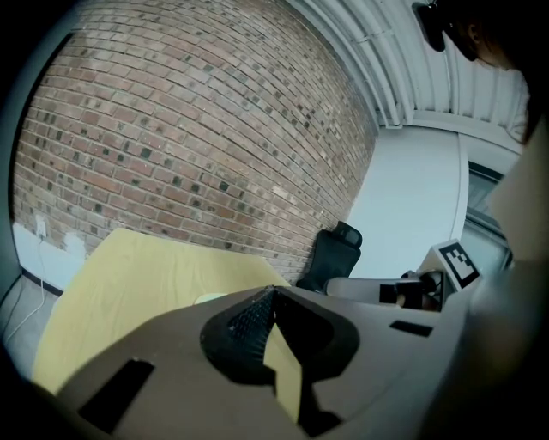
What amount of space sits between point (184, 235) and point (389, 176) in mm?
1952

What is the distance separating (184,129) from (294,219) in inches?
33.63

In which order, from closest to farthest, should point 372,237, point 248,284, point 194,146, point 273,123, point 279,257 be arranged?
1. point 248,284
2. point 194,146
3. point 273,123
4. point 279,257
5. point 372,237

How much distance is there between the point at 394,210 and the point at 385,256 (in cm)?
48.7

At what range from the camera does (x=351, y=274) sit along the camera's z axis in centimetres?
120.3

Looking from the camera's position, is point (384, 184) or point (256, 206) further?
point (384, 184)

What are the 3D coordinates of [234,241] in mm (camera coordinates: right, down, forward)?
(-234, 120, 750)

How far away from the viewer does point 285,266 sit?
109.3 cm

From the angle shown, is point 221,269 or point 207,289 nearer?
point 207,289

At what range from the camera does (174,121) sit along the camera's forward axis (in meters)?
0.392

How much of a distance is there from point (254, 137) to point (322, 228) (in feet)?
3.139

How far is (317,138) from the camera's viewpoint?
81.8 centimetres

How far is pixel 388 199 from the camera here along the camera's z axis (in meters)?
1.120

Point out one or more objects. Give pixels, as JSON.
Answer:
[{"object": "plate", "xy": [209, 296]}]

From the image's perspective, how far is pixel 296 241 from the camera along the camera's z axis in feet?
3.451

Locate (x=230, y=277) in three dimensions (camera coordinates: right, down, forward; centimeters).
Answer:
(-13.7, 17.8, 38.0)

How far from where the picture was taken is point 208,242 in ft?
2.192

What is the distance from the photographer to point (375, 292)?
9.8 centimetres
